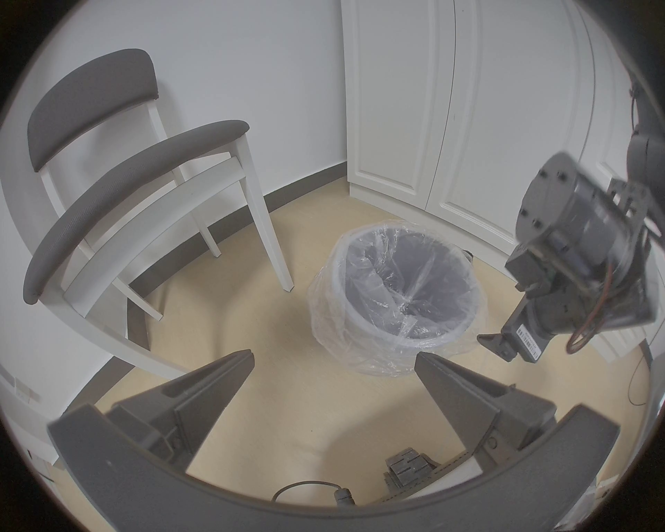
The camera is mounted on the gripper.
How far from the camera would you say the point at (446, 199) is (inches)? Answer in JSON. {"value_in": 21.5}
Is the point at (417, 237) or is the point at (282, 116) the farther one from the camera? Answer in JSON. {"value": "point at (282, 116)"}
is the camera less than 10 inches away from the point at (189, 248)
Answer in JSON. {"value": false}
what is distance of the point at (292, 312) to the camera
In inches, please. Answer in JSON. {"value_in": 19.1}
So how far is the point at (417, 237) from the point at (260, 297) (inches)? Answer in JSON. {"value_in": 18.0}
